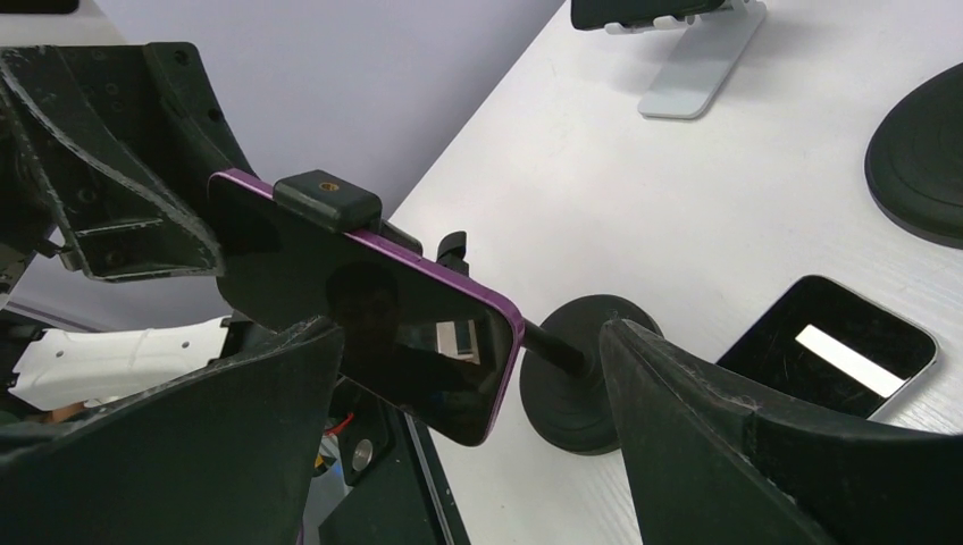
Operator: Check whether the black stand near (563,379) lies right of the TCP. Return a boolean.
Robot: true
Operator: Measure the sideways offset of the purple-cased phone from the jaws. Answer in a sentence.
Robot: Measured left/right from the fingertips, the purple-cased phone sits 5 millimeters to the left.
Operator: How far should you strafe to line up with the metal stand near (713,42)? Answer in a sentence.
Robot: To be in line with the metal stand near (713,42), the fingertips should slide 196 millimeters to the right.
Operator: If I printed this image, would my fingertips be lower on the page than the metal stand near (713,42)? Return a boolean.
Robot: True.
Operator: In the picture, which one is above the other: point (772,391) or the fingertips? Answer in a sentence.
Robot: The fingertips appear above point (772,391) in the picture.
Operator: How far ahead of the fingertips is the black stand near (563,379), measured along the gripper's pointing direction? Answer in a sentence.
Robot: To be level with the black stand near (563,379), the gripper must still advance 81 millimeters.
